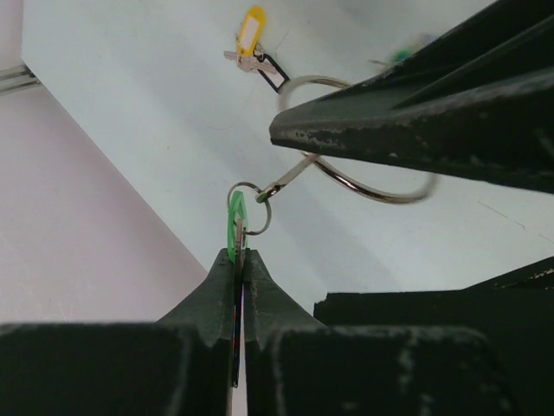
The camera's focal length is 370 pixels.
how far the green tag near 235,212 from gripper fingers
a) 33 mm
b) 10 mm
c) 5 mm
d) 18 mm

a

